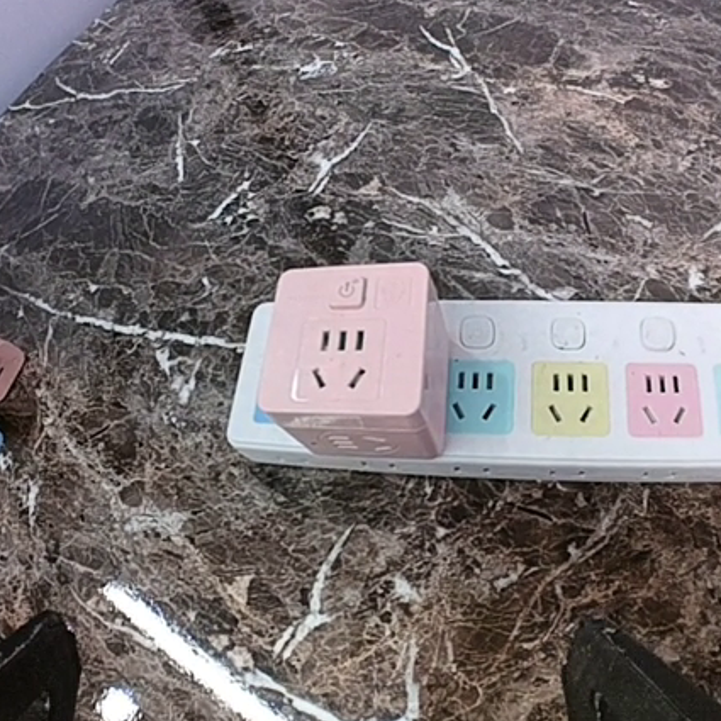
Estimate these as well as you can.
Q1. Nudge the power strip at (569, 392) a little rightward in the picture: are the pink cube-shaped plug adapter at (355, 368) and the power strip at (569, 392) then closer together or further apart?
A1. further apart

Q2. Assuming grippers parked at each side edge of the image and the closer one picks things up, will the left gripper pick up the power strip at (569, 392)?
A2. no

